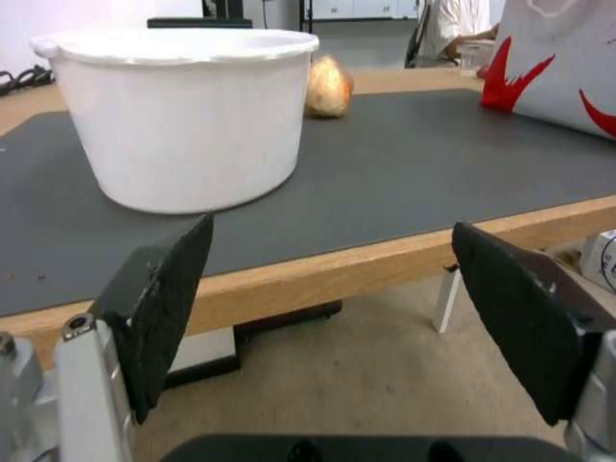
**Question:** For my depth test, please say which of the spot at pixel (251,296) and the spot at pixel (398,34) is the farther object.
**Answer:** the spot at pixel (398,34)

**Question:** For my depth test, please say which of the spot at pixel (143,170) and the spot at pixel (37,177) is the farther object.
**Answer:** the spot at pixel (37,177)

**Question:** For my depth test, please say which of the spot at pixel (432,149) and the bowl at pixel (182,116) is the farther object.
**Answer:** the spot at pixel (432,149)

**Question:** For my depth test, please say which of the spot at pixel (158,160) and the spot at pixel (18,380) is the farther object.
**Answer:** the spot at pixel (158,160)

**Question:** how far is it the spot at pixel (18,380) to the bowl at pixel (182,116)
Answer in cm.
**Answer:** around 16.8 cm

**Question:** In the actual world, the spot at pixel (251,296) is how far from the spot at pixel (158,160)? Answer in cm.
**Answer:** around 10.3 cm

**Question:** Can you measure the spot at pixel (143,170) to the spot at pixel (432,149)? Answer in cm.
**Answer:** around 32.4 cm

